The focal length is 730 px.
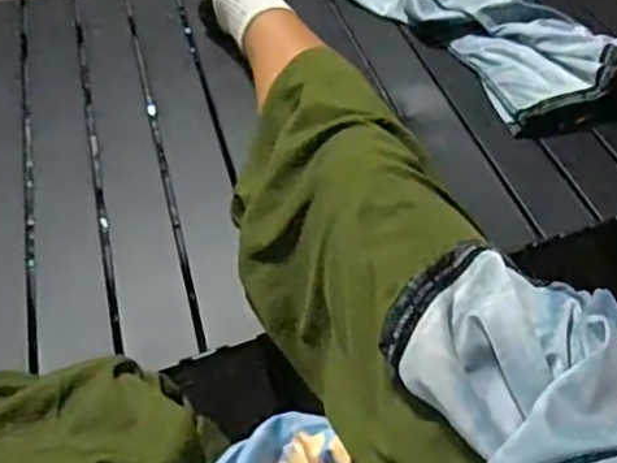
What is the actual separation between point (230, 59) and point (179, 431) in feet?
1.548

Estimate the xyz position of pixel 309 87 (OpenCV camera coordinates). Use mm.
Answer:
(2, -120, 611)

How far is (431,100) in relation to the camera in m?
0.753

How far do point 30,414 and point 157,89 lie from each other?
0.436 meters

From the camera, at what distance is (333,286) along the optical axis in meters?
0.523

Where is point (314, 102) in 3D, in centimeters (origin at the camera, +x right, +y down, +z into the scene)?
(0.6, -10.7, 60.3)

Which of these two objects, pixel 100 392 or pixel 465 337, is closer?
pixel 465 337

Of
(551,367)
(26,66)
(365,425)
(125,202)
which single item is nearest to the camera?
(551,367)

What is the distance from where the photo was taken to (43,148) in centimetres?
75.7

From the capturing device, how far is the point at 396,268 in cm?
48.8

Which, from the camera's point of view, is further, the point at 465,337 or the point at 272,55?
the point at 272,55

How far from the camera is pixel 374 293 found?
491mm

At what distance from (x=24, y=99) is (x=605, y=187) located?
601 millimetres

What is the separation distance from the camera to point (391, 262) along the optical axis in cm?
48.8

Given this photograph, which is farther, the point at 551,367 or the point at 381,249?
the point at 381,249

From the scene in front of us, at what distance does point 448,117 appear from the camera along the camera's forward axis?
73.3cm

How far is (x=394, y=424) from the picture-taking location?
46.0 cm

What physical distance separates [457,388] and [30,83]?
623 mm

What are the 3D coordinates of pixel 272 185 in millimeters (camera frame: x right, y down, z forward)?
(-26, -37, 589)

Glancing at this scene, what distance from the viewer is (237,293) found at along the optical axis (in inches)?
24.36

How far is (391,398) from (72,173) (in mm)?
406

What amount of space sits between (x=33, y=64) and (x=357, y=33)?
14.09 inches

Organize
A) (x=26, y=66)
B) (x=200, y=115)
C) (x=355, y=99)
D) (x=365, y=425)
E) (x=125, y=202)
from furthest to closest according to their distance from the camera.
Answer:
(x=26, y=66), (x=200, y=115), (x=125, y=202), (x=355, y=99), (x=365, y=425)
